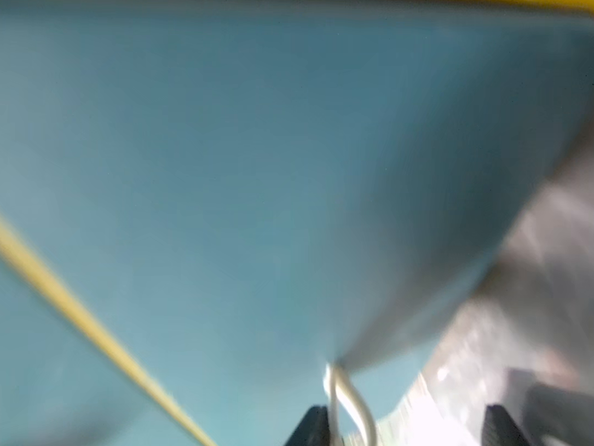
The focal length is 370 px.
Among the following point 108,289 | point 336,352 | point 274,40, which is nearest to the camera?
point 274,40

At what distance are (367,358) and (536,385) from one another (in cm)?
4.4

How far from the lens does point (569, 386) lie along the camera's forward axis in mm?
65

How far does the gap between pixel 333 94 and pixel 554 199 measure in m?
0.052

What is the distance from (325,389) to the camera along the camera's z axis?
9.9 centimetres

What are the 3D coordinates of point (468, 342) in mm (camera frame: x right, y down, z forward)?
(52, 34, 102)

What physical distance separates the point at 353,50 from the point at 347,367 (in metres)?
0.084

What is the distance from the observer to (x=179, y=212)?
49 mm

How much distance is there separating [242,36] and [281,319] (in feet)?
0.160

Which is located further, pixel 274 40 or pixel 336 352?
pixel 336 352

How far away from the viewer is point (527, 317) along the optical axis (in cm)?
7.4

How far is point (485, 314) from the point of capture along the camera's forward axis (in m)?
0.091

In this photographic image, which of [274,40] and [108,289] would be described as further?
[108,289]

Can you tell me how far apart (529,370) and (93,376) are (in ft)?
0.285

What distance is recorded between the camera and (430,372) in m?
0.132

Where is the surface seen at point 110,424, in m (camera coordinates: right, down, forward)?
(-0.036, 0.039, 0.090)

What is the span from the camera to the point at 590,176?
0.054 m

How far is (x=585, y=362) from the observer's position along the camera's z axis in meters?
0.060

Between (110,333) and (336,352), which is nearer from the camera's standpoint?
(110,333)

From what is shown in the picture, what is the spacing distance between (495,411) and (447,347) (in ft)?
0.126

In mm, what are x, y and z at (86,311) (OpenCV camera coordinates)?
(-27, 11, 59)

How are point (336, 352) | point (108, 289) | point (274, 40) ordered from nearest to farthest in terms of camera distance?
point (274, 40), point (108, 289), point (336, 352)

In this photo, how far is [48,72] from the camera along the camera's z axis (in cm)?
3.8
